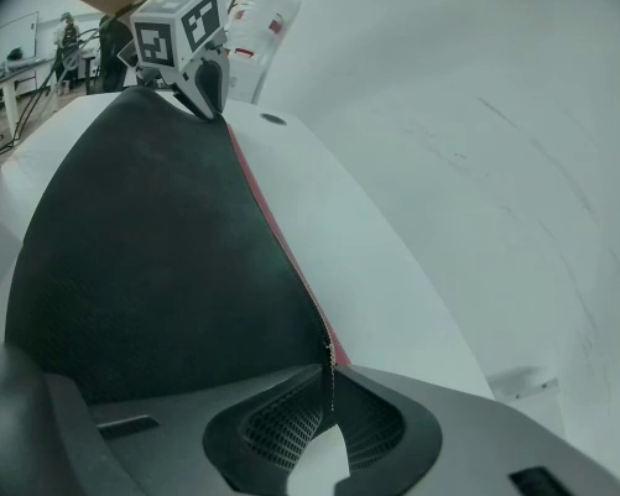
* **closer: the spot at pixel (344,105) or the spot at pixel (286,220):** the spot at pixel (286,220)
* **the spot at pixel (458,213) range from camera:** 33.1 cm
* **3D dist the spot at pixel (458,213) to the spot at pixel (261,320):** 43.0 cm
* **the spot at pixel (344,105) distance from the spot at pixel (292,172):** 43.7 cm
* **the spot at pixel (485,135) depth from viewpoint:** 25.9 cm
